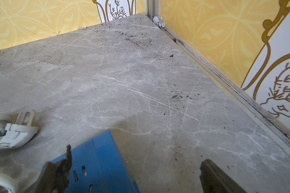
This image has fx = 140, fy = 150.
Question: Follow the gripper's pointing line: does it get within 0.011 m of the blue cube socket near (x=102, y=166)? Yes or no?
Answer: no

